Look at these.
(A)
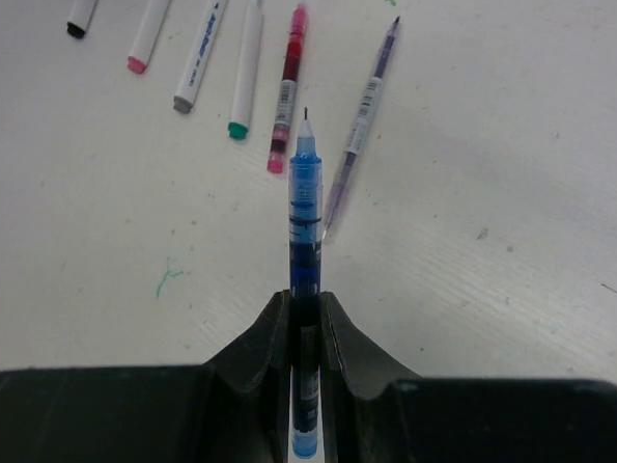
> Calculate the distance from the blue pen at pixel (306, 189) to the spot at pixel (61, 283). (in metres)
0.241 m
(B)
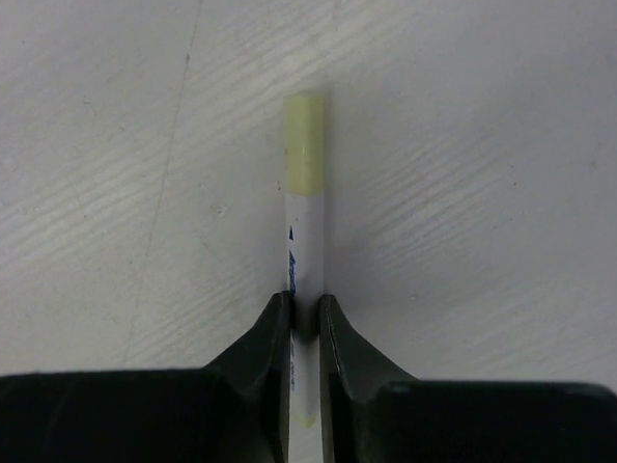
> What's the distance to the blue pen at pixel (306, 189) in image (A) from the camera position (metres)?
0.113 m
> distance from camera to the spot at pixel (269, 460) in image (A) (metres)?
0.073 m
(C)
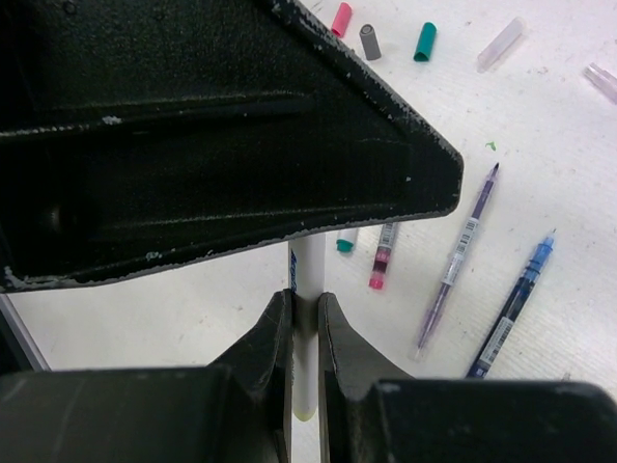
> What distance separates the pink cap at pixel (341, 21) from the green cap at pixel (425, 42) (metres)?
0.085 m
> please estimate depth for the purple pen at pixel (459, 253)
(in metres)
0.269 m
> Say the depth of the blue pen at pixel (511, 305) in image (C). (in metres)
0.250 m
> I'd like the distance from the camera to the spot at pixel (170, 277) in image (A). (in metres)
0.256 m
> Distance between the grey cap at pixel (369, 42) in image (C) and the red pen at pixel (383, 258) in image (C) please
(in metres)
0.182 m
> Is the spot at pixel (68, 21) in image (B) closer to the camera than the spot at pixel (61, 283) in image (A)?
yes
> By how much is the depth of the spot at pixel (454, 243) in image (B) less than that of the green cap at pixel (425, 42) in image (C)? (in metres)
0.184 m
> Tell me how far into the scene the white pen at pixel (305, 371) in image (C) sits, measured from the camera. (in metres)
0.148 m
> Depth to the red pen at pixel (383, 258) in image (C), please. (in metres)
0.284 m
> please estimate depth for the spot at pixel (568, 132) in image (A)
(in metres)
0.214 m
